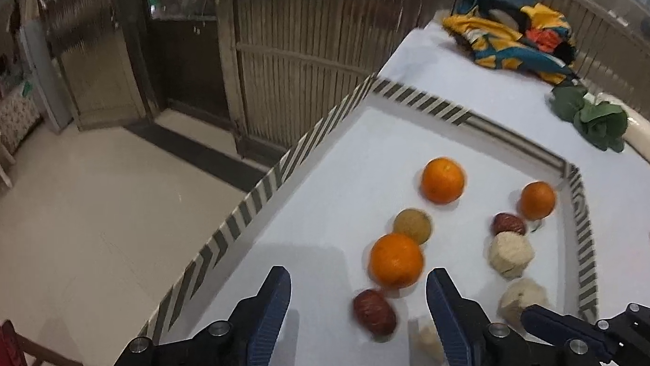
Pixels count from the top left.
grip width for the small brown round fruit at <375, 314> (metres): 0.018
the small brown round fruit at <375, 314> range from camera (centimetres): 13.8
